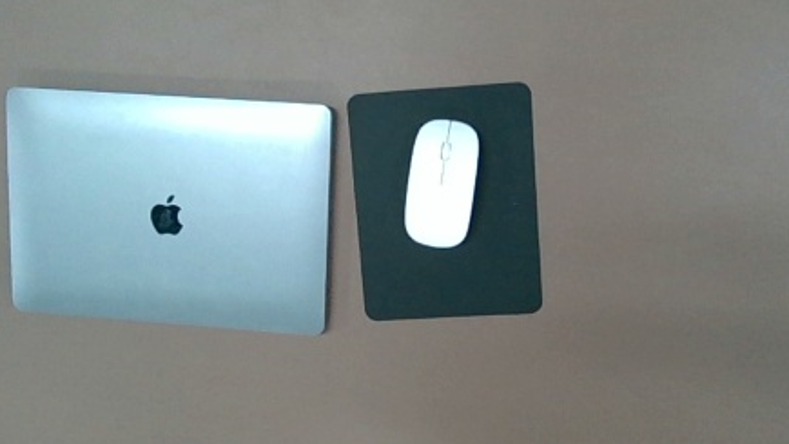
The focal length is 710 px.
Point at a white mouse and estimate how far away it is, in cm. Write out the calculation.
Location: (445, 158)
Endpoints: (434, 247), (448, 119)
Apparent size = sqrt((448 - 434)^2 + (247 - 119)^2) = 129 px
True size: about 11.3 cm
Distance = focal length * true size / apparent size = 710 * 11.3 / 129 = 62.2 cm
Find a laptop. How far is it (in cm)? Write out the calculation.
Location: (162, 209)
Endpoints: (9, 202), (326, 220)
Apparent size = sqrt((326 - 9)^2 + (220 - 202)^2) = 318 px
True size: about 30.3 cm
Distance = focal length * true size / apparent size = 710 * 30.3 / 318 = 67.7 cm
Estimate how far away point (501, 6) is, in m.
0.61
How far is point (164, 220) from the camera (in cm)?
64.5
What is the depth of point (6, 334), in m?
0.68
